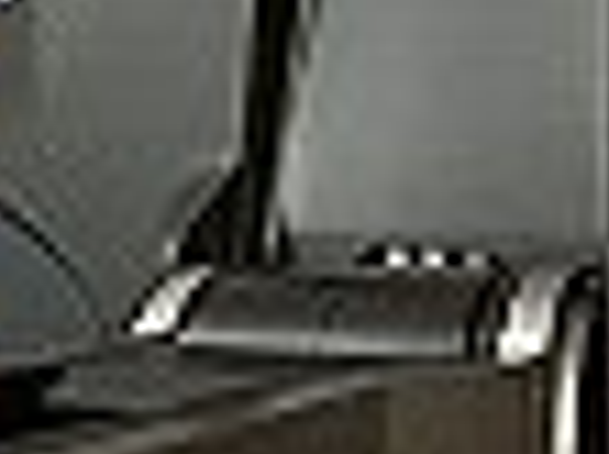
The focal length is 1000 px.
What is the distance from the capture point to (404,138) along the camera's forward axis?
494 millimetres

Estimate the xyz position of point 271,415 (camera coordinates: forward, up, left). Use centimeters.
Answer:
(21.8, -3.9, 0.6)

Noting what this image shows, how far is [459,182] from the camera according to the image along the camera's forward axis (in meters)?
0.476

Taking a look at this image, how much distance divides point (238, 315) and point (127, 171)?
182 millimetres

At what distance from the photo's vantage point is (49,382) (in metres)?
0.288

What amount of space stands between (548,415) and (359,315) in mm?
71

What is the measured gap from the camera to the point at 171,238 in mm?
502

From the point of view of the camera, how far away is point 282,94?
1.696 feet

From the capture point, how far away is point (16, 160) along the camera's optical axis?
56.5cm

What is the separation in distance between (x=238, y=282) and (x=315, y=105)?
0.525 ft

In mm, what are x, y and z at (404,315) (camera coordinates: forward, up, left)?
(341, -30, -34)

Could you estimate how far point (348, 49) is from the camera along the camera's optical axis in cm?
51.4

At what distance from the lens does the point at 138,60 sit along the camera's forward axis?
533mm

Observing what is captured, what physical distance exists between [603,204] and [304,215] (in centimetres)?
15.4

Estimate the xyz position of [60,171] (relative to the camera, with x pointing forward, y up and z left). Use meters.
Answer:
(0.549, 0.031, 0.128)

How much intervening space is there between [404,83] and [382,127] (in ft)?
0.082

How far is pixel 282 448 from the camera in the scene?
0.221m

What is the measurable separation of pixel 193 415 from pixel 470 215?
28.5 centimetres
